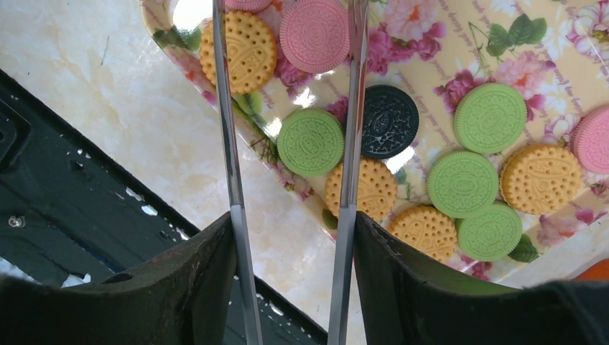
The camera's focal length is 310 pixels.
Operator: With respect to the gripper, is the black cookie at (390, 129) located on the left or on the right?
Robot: Right
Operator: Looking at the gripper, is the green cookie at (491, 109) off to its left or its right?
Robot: Right
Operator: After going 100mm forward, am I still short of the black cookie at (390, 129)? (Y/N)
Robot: N
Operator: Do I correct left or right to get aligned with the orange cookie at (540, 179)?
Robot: Right
